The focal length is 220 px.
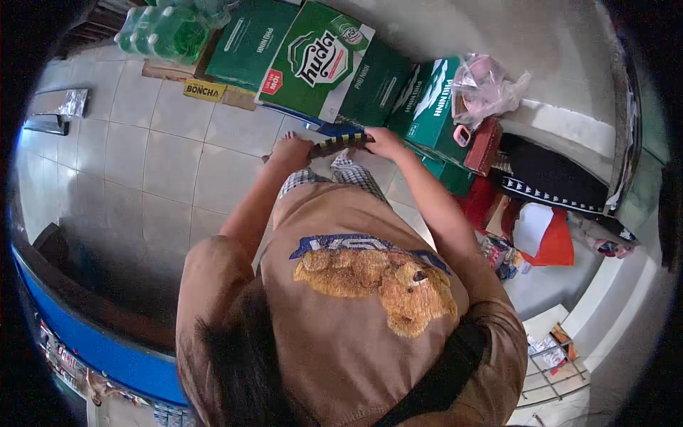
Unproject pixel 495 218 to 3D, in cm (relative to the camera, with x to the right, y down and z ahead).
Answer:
(69.4, 0.9, 82.7)

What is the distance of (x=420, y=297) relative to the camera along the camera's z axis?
178 millimetres

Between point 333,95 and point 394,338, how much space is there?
612 mm

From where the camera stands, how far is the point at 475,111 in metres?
0.516

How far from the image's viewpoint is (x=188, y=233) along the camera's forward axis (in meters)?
1.120

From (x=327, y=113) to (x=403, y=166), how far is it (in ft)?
0.942

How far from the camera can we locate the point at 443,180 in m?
0.887

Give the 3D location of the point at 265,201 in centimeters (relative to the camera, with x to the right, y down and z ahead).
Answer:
(-13.7, -2.6, 35.6)

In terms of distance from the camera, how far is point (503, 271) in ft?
6.600

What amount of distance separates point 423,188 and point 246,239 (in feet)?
1.106

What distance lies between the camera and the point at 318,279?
194mm

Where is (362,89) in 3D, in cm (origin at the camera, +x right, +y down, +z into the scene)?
(7.0, -51.0, 76.2)

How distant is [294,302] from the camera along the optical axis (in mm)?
174

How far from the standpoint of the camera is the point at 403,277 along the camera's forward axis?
19.7cm

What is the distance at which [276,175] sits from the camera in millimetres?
376
